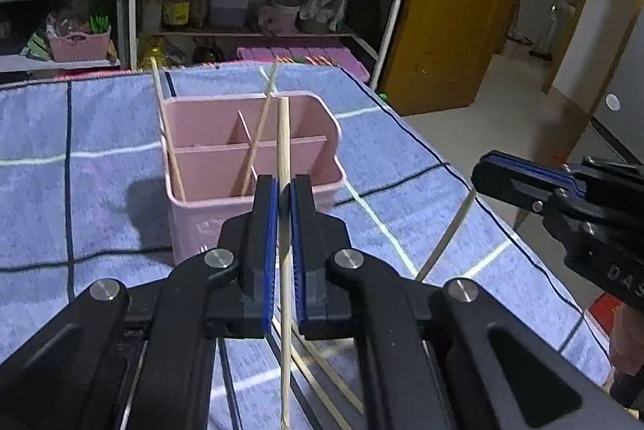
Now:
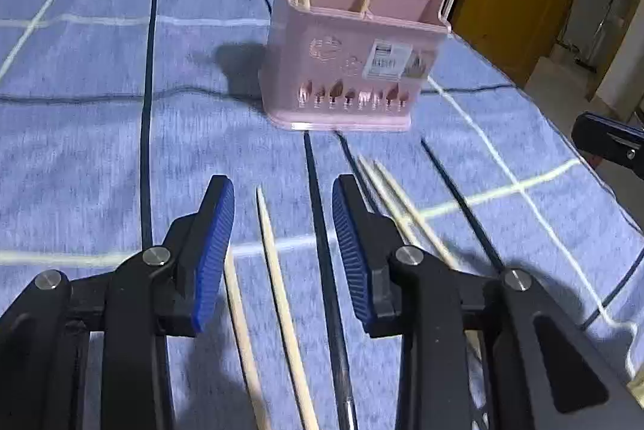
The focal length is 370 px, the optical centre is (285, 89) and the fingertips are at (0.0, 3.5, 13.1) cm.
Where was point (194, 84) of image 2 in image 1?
[108, 247]
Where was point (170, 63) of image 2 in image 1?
[86, 216]
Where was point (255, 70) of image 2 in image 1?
[165, 213]
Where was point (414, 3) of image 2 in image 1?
[307, 151]
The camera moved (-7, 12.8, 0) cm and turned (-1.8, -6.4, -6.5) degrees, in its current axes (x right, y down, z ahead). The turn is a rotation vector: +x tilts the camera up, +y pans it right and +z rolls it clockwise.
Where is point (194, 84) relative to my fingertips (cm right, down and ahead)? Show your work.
In image 1: (108, 247)
Lens distortion: too large to triangulate
Depth: about 33.9 cm
Right of the camera: about -8.6 cm
Down from the camera: about -0.5 cm
From the fingertips = (right, down, depth) - fingertips = (-8.6, -0.5, 33.9) - (0.0, 3.5, 13.1) = (-8.6, -4.0, 20.8) cm
Between the fingers? no
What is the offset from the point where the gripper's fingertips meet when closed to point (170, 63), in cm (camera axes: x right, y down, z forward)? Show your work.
In image 1: (86, 216)
Lens distortion: too large to triangulate
Depth: about 36.2 cm
Right of the camera: about -11.7 cm
Down from the camera: about -2.6 cm
From the fingertips = (right, down, depth) - fingertips = (-11.7, -2.6, 36.2) - (0.0, 3.5, 13.1) = (-11.7, -6.1, 23.1) cm
Between the fingers? no
